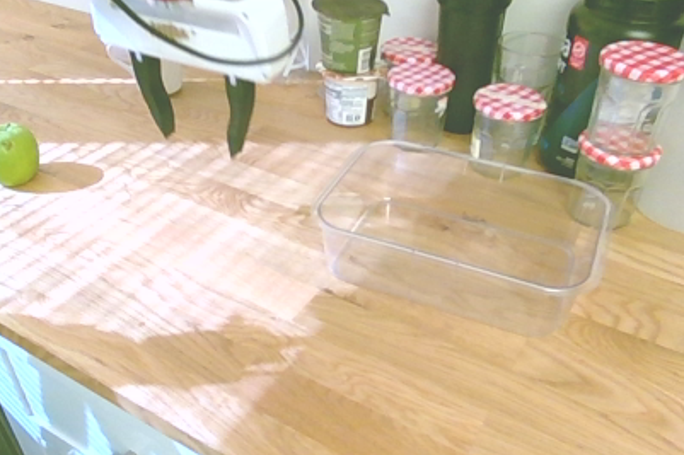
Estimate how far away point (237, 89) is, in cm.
60.4
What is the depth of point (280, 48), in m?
0.57
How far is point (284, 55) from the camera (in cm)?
57.7
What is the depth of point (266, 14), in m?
0.54
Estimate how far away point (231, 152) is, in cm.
65.6
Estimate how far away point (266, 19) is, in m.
0.54
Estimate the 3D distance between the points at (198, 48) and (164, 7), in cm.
4.5
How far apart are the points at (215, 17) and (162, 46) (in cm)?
7.1
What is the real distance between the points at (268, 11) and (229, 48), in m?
0.05
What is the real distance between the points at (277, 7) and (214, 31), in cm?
5.9
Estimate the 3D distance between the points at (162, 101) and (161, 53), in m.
0.07
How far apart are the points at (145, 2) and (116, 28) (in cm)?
4.8
